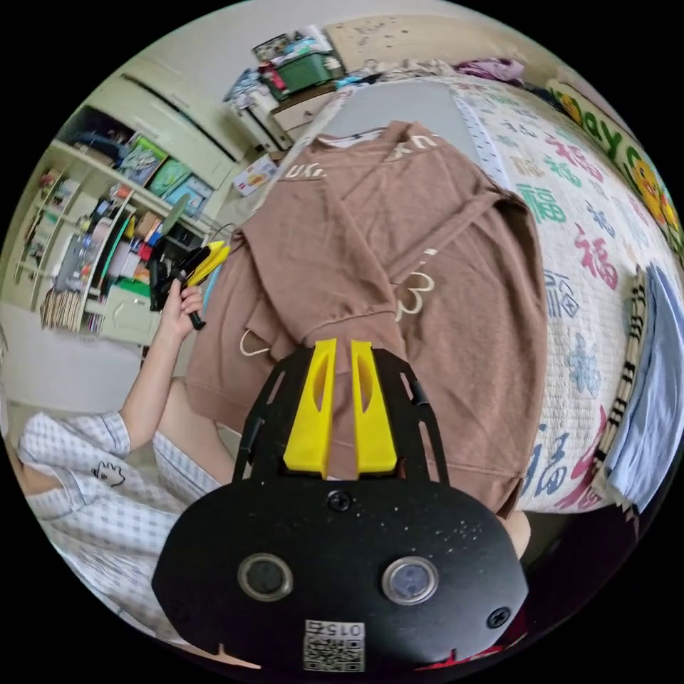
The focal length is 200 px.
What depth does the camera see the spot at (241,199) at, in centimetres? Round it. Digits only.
139

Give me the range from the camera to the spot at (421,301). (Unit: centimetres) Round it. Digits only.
22

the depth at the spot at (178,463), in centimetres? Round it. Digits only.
28

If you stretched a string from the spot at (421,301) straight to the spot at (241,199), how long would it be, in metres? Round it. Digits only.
1.97

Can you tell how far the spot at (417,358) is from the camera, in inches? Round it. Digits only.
8

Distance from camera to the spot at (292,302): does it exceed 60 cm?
no

